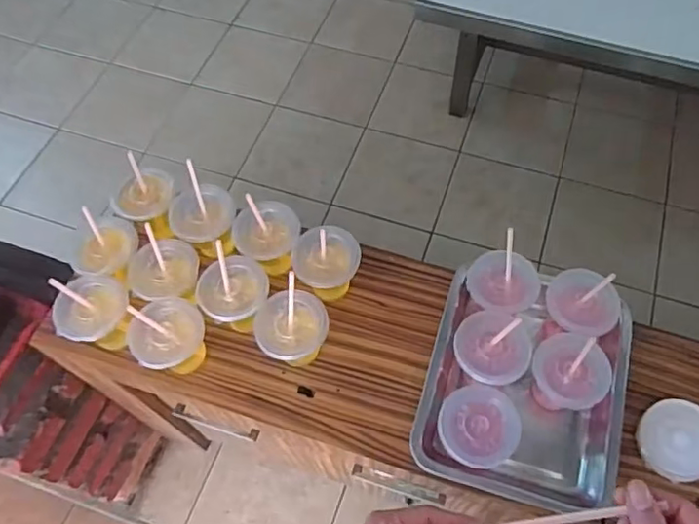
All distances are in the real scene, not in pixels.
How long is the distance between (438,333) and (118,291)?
422 millimetres

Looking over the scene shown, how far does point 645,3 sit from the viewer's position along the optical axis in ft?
4.450

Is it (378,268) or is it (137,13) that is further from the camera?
(137,13)

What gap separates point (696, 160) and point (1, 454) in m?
1.757

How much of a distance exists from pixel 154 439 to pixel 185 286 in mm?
677

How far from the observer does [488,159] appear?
1.667 metres

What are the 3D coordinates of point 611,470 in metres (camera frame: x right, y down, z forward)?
(0.313, 0.249, 0.682)

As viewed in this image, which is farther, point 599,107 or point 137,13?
point 137,13

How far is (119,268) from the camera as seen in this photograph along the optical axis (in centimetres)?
79.2

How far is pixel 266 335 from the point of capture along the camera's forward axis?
0.734m

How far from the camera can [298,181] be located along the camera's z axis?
167.3 centimetres

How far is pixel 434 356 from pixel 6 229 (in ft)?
4.839

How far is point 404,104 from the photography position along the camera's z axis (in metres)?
1.772

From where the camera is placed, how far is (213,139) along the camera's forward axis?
177.6cm

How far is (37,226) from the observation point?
1.759 metres

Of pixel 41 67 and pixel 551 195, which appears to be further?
pixel 41 67

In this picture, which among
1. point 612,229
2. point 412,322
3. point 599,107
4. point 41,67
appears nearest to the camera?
point 412,322

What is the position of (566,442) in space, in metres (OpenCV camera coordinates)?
(0.283, 0.235, 0.746)

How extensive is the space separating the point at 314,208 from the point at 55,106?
0.964 meters

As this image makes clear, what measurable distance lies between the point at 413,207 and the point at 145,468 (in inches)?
36.26

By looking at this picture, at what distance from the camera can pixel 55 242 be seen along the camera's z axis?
69.75 inches

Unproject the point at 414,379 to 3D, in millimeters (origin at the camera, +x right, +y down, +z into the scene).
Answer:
(90, 159, 791)

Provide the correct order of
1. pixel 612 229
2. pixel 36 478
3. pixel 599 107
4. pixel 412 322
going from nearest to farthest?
1. pixel 412 322
2. pixel 36 478
3. pixel 612 229
4. pixel 599 107
